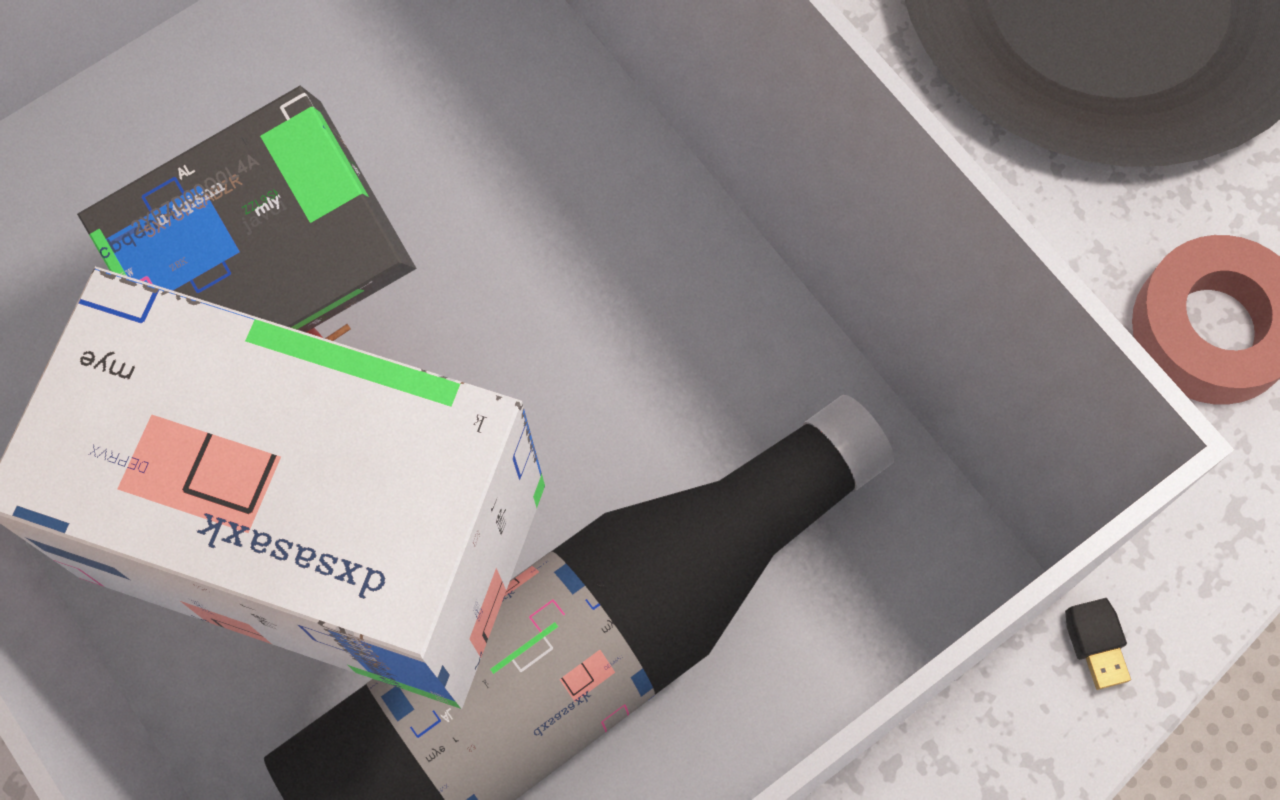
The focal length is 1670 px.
Could you figure out which of the box at (257,220) and the point at (635,81) is farther away? the point at (635,81)
Range to the bottle at (588,631), in centimetres? 53.4 cm
How far is the bottle at (588,631) to the USB stick at (1099,641), in centimetres? 18.7 cm
